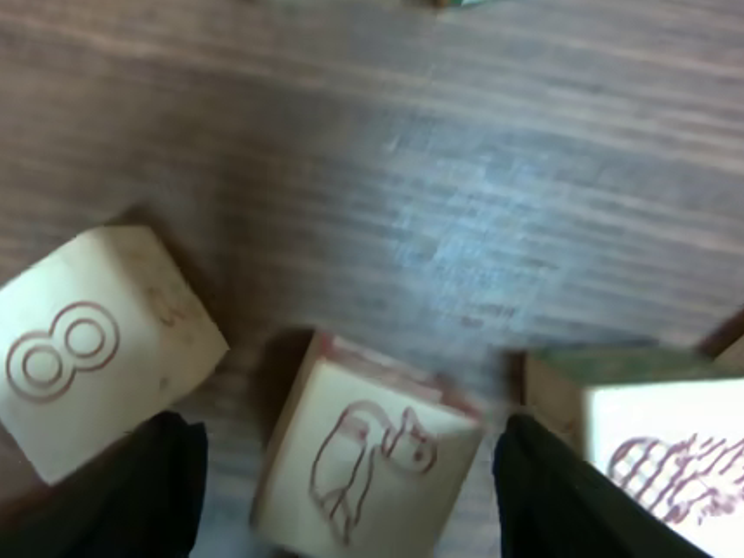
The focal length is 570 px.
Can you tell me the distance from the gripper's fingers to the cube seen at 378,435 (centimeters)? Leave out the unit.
1.0

